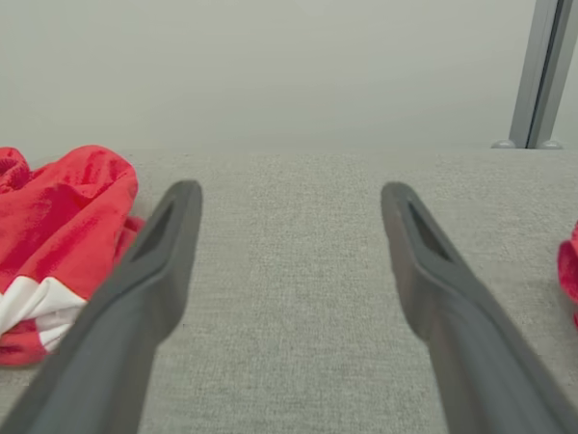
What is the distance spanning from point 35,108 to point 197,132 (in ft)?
0.91

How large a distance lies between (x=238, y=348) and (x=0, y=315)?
0.12 meters

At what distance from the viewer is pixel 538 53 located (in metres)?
0.64

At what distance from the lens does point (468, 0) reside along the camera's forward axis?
2.008 feet

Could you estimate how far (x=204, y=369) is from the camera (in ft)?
0.78

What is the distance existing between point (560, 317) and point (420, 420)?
9.9 centimetres

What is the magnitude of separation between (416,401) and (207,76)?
0.61 m

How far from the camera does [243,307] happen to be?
0.887 feet

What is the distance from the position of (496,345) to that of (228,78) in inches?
27.57

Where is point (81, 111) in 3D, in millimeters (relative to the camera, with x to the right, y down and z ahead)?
(-342, -174, 779)

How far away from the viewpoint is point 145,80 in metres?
0.73

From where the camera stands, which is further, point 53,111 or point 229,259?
point 53,111

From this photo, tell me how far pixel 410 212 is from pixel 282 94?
2.157 ft

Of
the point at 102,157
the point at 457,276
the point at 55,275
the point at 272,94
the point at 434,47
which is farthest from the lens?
the point at 272,94

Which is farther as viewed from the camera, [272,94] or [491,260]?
[272,94]

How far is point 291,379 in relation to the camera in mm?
231

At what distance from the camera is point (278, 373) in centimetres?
23.4

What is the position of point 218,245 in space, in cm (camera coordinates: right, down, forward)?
(-4.6, 1.8, 31.7)

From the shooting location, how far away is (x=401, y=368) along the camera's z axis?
9.09 inches

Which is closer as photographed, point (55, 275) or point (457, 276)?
point (457, 276)

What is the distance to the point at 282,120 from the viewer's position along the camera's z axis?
0.75m

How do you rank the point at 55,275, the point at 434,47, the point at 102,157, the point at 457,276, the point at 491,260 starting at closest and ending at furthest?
the point at 457,276 < the point at 55,275 < the point at 491,260 < the point at 102,157 < the point at 434,47

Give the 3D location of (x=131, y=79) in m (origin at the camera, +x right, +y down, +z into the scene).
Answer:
(-0.247, -0.216, 0.736)
